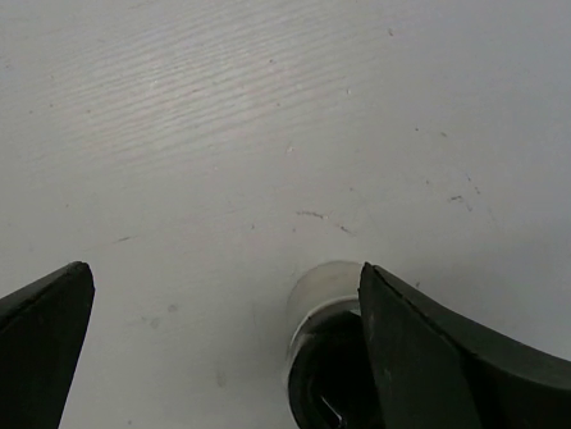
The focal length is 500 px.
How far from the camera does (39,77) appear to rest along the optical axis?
0.296 metres

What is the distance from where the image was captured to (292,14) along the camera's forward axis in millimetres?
292

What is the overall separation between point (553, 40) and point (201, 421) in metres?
0.307

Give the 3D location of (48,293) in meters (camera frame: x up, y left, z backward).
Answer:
(-0.019, 0.056, -0.114)

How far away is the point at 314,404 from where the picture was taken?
19.7 cm

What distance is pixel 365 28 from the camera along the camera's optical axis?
0.959 ft

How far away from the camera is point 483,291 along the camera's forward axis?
0.997ft

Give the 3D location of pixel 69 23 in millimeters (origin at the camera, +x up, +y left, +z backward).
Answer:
(115, 130, -293)

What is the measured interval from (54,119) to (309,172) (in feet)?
0.522

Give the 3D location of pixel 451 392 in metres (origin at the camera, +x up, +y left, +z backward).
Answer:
(-0.030, -0.028, -0.087)

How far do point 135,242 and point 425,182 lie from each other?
7.00 inches

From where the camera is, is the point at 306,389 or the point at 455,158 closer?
the point at 306,389

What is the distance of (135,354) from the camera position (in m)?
0.309

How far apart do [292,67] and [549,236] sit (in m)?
0.179

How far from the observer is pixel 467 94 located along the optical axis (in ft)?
0.968

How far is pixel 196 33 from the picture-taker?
293 millimetres

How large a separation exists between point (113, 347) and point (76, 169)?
4.50 inches

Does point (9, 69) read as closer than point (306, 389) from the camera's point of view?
No

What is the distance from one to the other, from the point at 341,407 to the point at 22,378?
0.423 ft

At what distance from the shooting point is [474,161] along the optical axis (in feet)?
0.977
